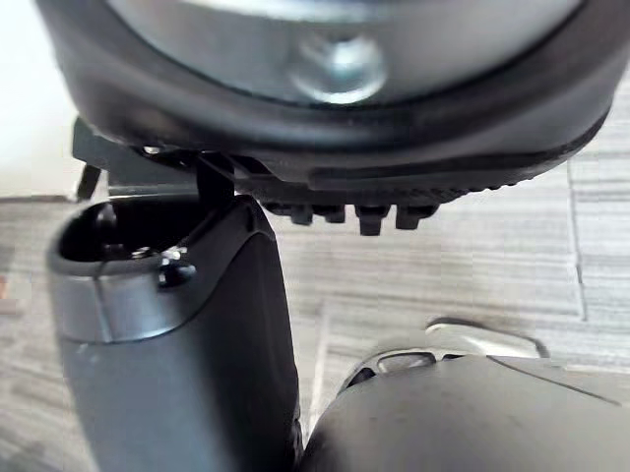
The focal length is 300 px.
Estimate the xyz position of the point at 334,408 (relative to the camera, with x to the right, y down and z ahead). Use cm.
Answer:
(0.6, 7.1, 12.6)

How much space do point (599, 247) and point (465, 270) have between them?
0.202 m

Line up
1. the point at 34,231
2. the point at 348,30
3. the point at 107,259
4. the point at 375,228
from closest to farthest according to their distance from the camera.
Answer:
the point at 348,30 → the point at 107,259 → the point at 375,228 → the point at 34,231

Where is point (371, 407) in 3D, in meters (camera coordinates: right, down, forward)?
(0.021, 0.070, 0.126)

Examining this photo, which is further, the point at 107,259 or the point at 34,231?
the point at 34,231

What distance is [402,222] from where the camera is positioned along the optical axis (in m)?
0.123

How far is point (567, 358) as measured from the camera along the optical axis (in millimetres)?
462

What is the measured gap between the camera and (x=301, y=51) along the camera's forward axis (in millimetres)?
39

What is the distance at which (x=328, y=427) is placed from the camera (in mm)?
106

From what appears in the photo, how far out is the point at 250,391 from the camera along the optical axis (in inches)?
2.18

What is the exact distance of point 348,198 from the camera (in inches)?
3.28

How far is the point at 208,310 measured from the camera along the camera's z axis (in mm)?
47

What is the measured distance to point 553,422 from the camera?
132 mm

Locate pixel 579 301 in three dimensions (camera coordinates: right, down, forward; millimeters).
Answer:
(407, 96, 467)

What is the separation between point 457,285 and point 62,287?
558 mm

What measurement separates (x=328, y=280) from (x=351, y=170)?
1.775 ft

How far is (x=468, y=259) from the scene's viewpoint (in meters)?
0.522

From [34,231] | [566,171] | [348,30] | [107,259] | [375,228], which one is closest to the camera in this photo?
[348,30]

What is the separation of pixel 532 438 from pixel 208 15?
0.165 metres

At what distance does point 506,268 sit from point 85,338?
1.894ft

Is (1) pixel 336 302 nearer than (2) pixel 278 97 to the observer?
No

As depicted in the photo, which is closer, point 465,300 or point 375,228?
point 375,228

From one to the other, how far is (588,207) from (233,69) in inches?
24.61
